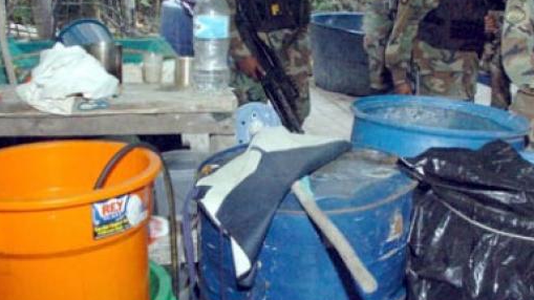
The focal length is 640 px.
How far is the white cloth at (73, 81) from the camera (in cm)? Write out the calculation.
Endpoints: (43, 50), (111, 98)
Actual size ~ 30.5 cm
Size in pixels = sqrt((111 - 43)**2 + (98 - 50)**2) = 83 px
Depth = focal length * actual size / size in pixels = 640 * 30.5 / 83 = 235.2 cm
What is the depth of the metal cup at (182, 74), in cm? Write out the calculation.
Endpoints: (184, 56), (182, 88)
Actual size ~ 14.0 cm
Size in pixels = sqrt((184 - 182)**2 + (88 - 56)**2) = 32 px
Depth = focal length * actual size / size in pixels = 640 * 14.0 / 32 = 280.0 cm
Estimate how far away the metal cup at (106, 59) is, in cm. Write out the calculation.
Endpoints: (85, 45), (122, 82)
Actual size ~ 21.7 cm
Size in pixels = sqrt((122 - 85)**2 + (82 - 45)**2) = 52 px
Depth = focal length * actual size / size in pixels = 640 * 21.7 / 52 = 267.1 cm
